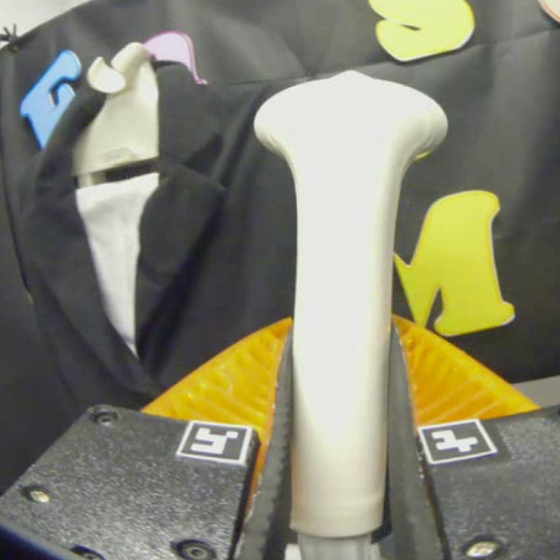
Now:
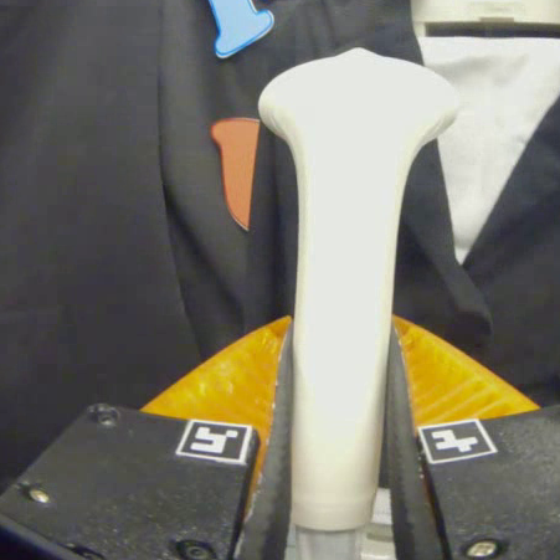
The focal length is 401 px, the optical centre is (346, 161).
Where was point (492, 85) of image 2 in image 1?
[115, 228]
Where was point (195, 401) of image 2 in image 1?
on the gripper
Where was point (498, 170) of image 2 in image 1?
[132, 298]
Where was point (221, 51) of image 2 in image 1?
hidden
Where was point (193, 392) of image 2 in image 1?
on the gripper
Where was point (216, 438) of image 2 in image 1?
on the gripper
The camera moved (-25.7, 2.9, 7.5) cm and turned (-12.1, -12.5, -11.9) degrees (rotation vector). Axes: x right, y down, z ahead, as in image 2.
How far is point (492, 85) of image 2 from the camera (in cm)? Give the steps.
Same point in image 1: (115, 228)
Lens distortion: too large to triangulate
Estimated depth: about 29.4 cm
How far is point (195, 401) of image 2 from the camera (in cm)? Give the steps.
Same point in image 1: it moves with the camera, so can't triangulate
Estimated depth: about 8.0 cm
